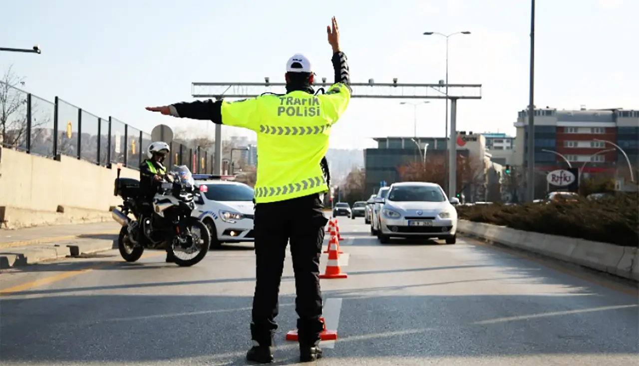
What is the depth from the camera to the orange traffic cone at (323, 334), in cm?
743.8
